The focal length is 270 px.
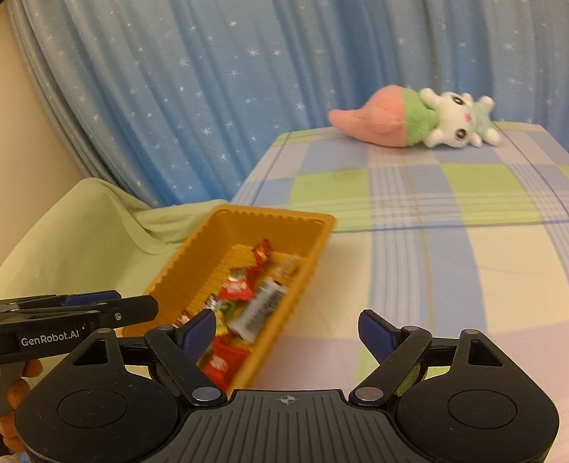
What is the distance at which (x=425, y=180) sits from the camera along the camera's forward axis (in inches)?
17.68

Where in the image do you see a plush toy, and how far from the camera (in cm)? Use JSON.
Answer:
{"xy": [410, 120], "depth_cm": 47.3}

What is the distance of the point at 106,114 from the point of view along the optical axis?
931 millimetres

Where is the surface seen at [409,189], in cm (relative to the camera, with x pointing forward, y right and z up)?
(44.2, 21.5, 7.4)

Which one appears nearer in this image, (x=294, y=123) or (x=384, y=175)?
(x=384, y=175)

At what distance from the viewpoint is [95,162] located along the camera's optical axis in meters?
1.054

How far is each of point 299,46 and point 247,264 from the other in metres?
0.616

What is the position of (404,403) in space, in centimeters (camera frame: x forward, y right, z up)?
(4.9, 2.7, -3.8)

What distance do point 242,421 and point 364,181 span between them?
493mm

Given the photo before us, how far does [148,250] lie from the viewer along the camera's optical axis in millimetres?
1150

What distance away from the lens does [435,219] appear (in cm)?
37.7

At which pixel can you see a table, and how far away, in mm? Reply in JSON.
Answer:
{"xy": [455, 250], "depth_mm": 326}

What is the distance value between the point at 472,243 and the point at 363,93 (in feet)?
1.956

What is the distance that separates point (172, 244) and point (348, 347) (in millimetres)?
1020

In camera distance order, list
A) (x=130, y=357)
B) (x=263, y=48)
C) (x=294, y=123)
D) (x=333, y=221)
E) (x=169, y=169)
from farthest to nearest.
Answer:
(x=169, y=169) > (x=294, y=123) > (x=263, y=48) > (x=333, y=221) > (x=130, y=357)

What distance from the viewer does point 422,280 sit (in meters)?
0.312

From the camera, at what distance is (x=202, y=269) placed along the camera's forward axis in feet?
1.369

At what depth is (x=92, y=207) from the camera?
0.967 m

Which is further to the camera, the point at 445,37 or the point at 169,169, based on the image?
the point at 169,169
